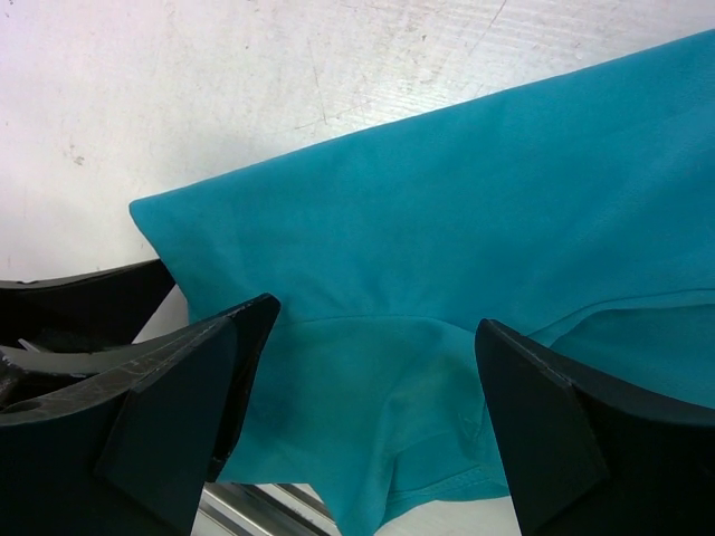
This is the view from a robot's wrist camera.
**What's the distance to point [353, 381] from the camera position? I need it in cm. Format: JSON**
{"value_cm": 23.2}

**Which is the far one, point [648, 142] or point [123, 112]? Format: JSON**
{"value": "point [123, 112]"}

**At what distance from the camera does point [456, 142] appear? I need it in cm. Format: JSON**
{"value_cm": 20.9}

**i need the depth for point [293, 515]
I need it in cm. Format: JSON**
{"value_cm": 28.3}

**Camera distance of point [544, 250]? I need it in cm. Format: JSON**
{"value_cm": 19.7}

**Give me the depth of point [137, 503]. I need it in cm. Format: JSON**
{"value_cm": 8.5}

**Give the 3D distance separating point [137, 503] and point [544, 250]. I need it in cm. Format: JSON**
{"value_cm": 17.8}

